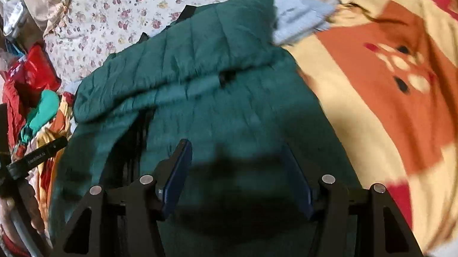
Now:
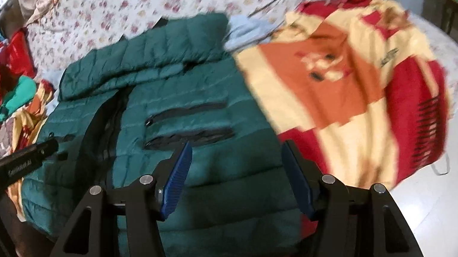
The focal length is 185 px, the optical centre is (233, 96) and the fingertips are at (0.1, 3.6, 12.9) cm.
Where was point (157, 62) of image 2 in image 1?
[182, 76]
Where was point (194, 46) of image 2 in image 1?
[233, 48]
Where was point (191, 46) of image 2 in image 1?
[228, 49]
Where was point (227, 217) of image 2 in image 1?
out of view
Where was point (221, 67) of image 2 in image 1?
[277, 78]
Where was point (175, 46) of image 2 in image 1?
[205, 49]
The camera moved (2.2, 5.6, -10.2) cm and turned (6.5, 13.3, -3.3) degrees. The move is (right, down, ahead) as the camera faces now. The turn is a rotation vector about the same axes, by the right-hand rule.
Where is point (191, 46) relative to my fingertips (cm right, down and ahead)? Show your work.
Match in image 1: (228, 49)
Lens distortion: too large to triangulate
Estimated depth ~ 33.2 cm
Right of the camera ~ -8.0 cm
Down from the camera ~ -9.4 cm
Offset = (right, down, depth) - fingertips = (-8.0, -9.4, 33.2) - (0.1, 3.6, 12.9) = (-8.1, -13.0, 20.3) cm
Between the fingers? no
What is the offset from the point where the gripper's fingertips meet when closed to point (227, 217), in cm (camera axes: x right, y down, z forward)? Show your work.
Match in image 1: out of view, so can't triangulate
Estimated depth ~ 14.2 cm
Right of the camera ~ -0.6 cm
Down from the camera ~ 11.1 cm
Offset = (right, down, depth) - fingertips = (-0.6, 11.1, 14.2) - (0.1, 3.6, 12.9) = (-0.7, 7.5, 1.3) cm
Between the fingers? no
